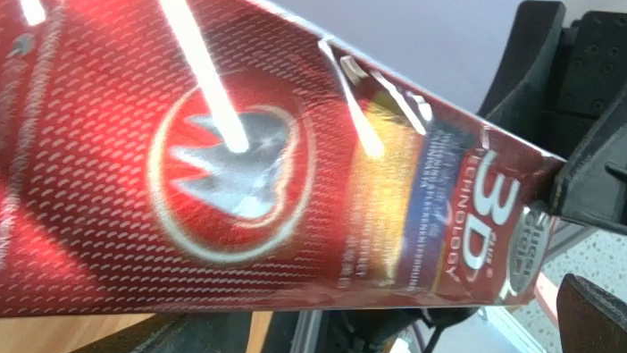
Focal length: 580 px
<question>Compute the depth of the point at column 416, row 131 in camera coordinates.</question>
<answer>Somewhere near 13.3 centimeters.</answer>
<question>What's the distance to the red toothpaste carton near column 203, row 146 from the camera position?</question>
<answer>The depth is 9.4 centimeters.</answer>
<question>Distance, the point at column 422, row 30 to the red toothpaste carton near column 203, row 146?</question>
<answer>Straight line: 66.9 centimeters.</answer>
<question>How much distance separates the camera from the point at column 448, row 162?</question>
<answer>Looks like 14.5 centimeters.</answer>
